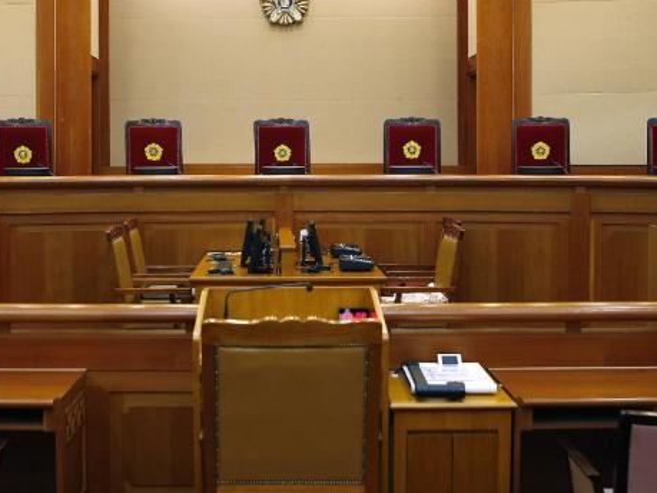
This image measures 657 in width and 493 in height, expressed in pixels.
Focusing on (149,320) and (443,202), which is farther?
(443,202)

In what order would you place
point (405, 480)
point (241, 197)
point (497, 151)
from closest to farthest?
point (405, 480) < point (241, 197) < point (497, 151)

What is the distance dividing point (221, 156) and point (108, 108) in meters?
1.42

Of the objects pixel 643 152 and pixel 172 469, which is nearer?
pixel 172 469

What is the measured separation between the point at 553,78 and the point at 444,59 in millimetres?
1420

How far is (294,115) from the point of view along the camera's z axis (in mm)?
9465

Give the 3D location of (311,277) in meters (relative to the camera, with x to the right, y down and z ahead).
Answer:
(-0.10, 0.17, 4.76)

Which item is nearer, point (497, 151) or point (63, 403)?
point (63, 403)

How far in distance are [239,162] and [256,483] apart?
7.48 metres

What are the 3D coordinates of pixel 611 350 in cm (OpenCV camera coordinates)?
(102, 37, 309)

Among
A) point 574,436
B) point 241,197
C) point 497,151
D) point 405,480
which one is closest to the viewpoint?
point 405,480

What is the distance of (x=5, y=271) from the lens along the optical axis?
563 centimetres

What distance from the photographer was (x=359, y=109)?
9.53 metres

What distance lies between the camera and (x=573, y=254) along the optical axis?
5915 mm

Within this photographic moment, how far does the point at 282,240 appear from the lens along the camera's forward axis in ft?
17.6

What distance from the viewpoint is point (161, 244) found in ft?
19.2

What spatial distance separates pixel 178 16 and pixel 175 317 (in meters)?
7.09

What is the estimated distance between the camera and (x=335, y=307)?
284 centimetres

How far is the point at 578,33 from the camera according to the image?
336 inches

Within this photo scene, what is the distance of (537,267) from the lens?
5.95 m

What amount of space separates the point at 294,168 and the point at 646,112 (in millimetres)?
3979

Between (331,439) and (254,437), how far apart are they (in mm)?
205

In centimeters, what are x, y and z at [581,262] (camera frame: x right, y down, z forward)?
(176, 10, 593)
